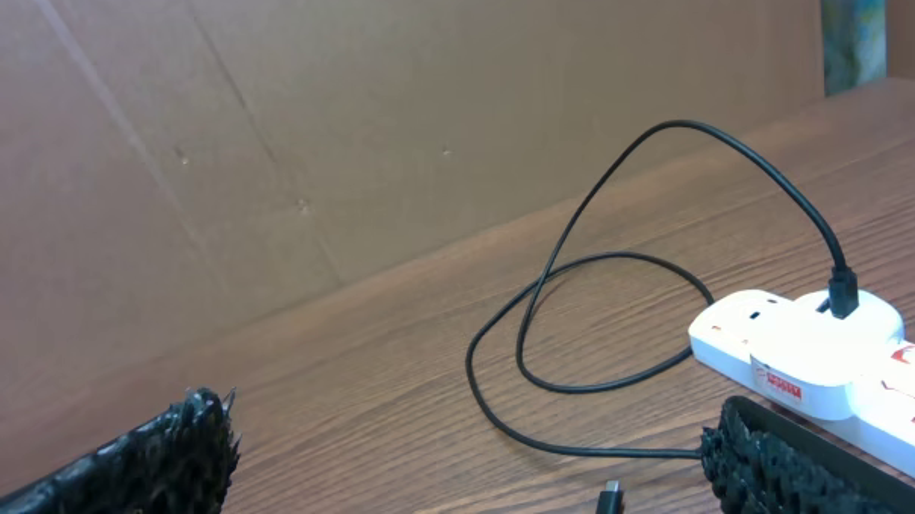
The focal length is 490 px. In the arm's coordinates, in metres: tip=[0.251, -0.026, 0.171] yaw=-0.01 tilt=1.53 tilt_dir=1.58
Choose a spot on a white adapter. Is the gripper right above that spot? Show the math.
White adapter: pixel (840, 369)
Spot straight below the gripper: below the image
Gap right in the image ≈ 0.131 m
Gap up in the image ≈ 0.112 m
Image right, in the arm's axes = (cos(yaw), sin(yaw)) = (cos(-0.01), sin(-0.01)) = (1.000, -0.010)
Image up, in the arm's axes = (-sin(yaw), cos(yaw)) = (0.010, 1.000)
Move = gap right × image right + gap up × image up = 0.131 × (1.000, -0.010) + 0.112 × (0.010, 1.000) = (0.132, 0.111) m
Goal = tip + move = (0.251, -0.026) + (0.132, 0.111) = (0.383, 0.085) m
Distance to move = √(0.132² + 0.111²) = 0.172 m
Lined up (within 0.02 m)? 0.172 ≥ 0.02, so no
